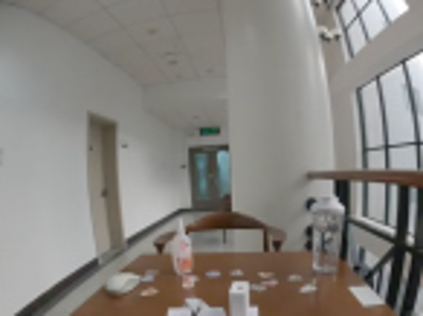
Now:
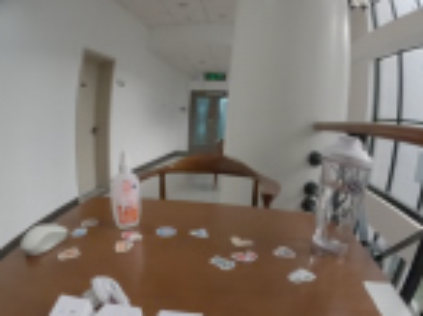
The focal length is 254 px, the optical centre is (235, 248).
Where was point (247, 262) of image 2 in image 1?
[273, 285]
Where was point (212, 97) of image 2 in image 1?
[209, 152]
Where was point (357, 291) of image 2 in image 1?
[345, 292]
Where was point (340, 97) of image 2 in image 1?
[326, 144]
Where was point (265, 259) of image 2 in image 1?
[283, 282]
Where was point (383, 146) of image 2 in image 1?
hidden
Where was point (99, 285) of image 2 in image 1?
[190, 302]
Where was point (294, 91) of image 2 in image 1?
[286, 147]
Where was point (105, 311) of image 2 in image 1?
[203, 312]
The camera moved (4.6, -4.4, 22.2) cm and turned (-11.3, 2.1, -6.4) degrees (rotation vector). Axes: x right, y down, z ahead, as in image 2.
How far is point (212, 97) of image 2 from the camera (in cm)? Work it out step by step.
Match in image 1: (209, 152)
Lens distortion: too large to triangulate
Depth ≈ 661.4 cm
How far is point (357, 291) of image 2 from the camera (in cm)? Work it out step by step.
Match in image 1: (345, 292)
Lens distortion: too large to triangulate
Depth ≈ 33.6 cm
